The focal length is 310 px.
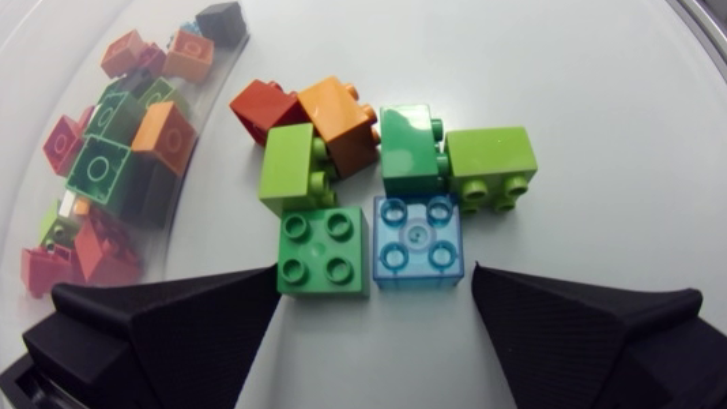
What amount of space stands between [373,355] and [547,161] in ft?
0.38

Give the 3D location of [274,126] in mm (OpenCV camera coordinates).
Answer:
(-37, -32, 121)

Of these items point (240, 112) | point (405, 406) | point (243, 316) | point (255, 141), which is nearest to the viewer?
point (243, 316)

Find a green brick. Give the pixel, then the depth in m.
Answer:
(323, 250), 0.108 m

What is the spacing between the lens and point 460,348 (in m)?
0.10

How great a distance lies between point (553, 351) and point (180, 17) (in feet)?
0.67

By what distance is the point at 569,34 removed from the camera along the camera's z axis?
160mm

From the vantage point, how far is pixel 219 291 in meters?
0.07

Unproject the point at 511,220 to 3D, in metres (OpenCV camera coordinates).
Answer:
(0.063, 0.007, 0.121)

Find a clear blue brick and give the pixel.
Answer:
[419, 241]

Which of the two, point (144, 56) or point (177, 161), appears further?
point (177, 161)

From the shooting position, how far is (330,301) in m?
0.12

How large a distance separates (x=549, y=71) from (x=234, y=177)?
19.0 centimetres

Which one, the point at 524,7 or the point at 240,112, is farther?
the point at 524,7

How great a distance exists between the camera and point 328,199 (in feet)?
0.39

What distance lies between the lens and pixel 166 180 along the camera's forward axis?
0.14 m

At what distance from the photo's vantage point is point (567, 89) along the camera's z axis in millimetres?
142

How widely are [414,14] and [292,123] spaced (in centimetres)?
13.1

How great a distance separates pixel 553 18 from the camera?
169 millimetres
